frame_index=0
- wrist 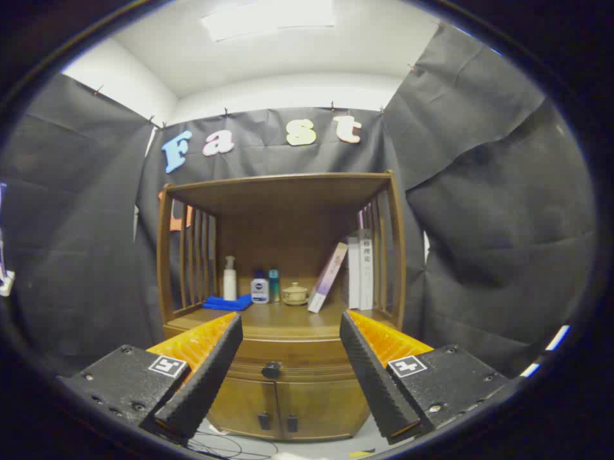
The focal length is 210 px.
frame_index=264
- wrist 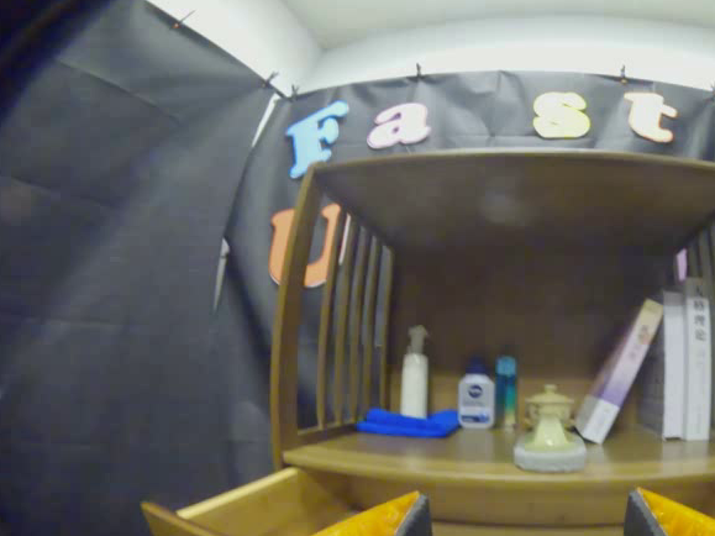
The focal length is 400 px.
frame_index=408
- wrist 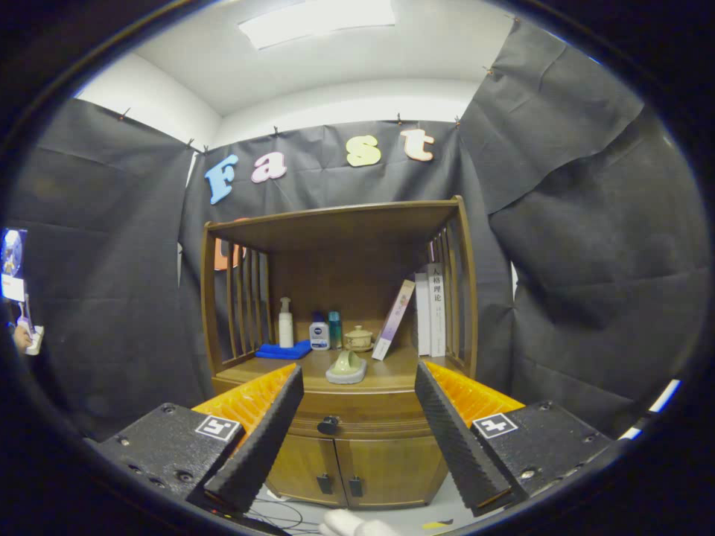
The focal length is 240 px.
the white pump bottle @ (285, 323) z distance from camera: 72.0 cm.
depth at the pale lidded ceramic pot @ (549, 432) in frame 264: 32.1 cm.
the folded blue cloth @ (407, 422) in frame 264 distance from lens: 54.3 cm.
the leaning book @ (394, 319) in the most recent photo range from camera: 57.5 cm.
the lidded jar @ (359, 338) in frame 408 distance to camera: 66.2 cm.
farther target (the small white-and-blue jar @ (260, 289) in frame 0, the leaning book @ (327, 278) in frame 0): The small white-and-blue jar.
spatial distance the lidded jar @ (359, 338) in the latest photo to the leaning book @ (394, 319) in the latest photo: 14.9 cm.
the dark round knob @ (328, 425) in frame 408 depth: 33.6 cm.
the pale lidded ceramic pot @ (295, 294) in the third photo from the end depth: 64.5 cm.
